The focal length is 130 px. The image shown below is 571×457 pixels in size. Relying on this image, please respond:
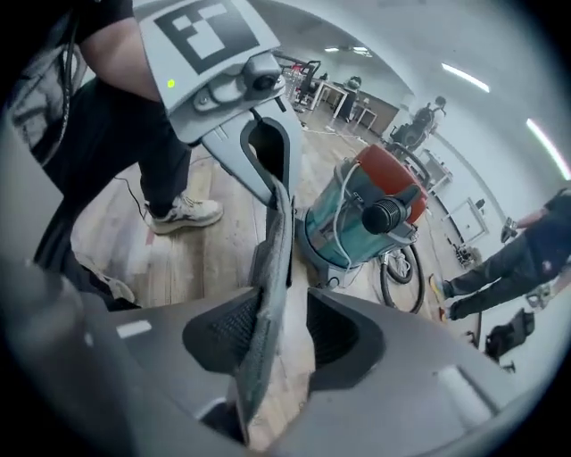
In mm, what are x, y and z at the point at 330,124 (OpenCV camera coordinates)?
(848, -1880, 2169)

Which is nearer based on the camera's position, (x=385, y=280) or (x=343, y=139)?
(x=385, y=280)

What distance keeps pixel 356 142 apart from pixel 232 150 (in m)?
2.67

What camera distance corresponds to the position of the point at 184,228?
431 mm

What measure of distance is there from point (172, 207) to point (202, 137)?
0.37 metres

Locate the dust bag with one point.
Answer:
(272, 260)

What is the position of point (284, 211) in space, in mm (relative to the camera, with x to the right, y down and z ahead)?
(-2, -11, 136)

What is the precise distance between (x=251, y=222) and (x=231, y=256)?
162mm

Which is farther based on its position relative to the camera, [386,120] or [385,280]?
[386,120]

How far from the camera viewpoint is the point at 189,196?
0.52 meters

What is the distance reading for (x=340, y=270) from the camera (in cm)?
42.5

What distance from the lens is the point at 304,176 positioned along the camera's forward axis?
2.840 feet

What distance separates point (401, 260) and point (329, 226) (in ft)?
2.34

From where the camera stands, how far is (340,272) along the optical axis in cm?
42.3

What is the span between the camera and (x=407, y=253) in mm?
720

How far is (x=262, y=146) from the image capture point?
0.494 ft

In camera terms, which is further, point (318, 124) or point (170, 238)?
point (318, 124)

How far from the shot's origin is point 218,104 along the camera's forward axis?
81mm
